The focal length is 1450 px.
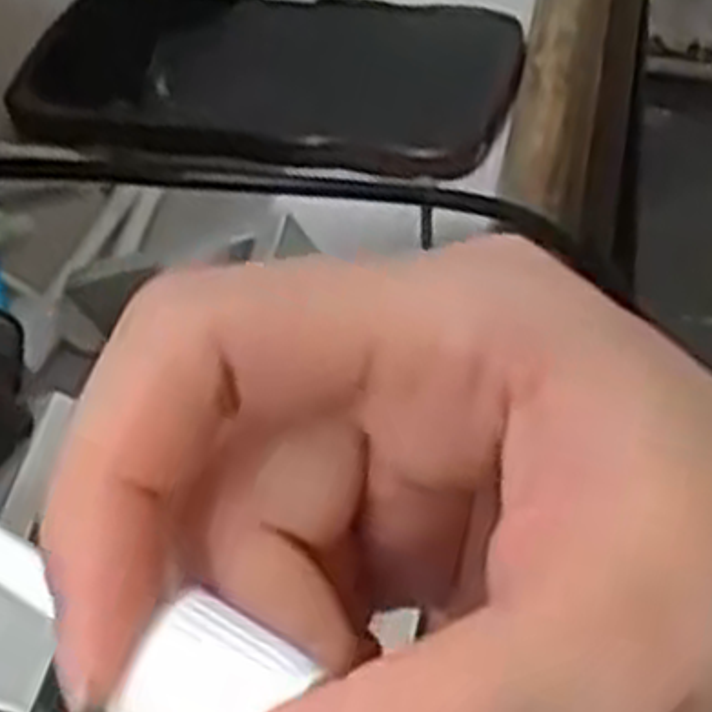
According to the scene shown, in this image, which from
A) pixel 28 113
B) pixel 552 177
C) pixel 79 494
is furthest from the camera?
pixel 28 113

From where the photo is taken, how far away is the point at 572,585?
0.550 ft

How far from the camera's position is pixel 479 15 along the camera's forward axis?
0.495m

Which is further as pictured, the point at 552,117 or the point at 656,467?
the point at 552,117

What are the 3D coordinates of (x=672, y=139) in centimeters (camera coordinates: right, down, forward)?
(35.0, -23.9, 158.3)

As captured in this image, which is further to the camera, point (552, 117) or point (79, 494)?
point (552, 117)

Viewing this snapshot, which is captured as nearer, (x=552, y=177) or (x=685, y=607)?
(x=685, y=607)

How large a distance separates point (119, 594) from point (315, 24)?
36.1 cm

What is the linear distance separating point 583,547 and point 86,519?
57mm

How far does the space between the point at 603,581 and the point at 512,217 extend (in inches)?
9.92

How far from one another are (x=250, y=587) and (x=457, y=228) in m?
0.245

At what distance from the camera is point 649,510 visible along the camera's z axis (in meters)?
0.175

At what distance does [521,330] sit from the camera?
0.574 ft

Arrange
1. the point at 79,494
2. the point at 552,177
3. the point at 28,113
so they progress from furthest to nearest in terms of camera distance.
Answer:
the point at 28,113 > the point at 552,177 > the point at 79,494

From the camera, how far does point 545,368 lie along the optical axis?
6.93 inches

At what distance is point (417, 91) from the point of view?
463 mm

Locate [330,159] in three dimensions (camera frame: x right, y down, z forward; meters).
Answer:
(-0.008, -0.063, 0.461)

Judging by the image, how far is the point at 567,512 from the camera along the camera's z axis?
0.567 feet

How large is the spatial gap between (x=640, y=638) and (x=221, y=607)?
4.9cm

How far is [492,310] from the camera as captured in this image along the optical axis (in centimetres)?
17.5

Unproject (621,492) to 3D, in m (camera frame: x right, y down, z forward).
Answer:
(0.032, 0.017, 0.175)

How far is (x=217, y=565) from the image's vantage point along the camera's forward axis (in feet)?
0.583

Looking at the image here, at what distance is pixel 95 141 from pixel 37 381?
108mm
